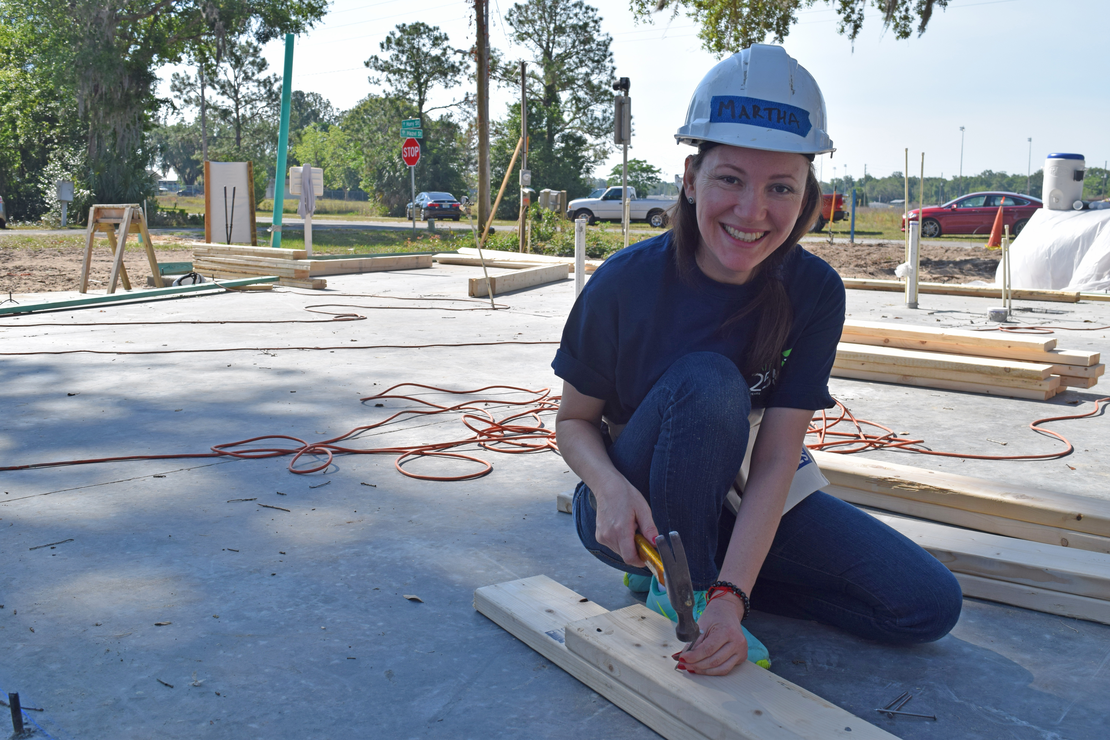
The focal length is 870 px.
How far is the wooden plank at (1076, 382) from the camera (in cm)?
557.8
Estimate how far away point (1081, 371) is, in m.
5.55
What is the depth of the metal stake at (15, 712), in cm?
182.6
